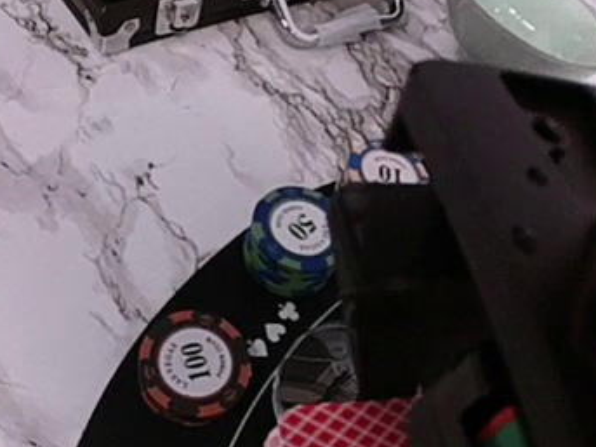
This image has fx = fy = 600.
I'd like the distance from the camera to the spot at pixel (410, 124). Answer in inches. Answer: 3 inches.
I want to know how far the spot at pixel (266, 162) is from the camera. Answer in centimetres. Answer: 29 centimetres.
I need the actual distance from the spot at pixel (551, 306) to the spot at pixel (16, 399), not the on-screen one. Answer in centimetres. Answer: 20 centimetres.
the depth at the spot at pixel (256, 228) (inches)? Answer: 9 inches.
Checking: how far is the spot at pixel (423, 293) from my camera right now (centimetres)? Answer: 9 centimetres.
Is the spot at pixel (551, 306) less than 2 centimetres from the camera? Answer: No.
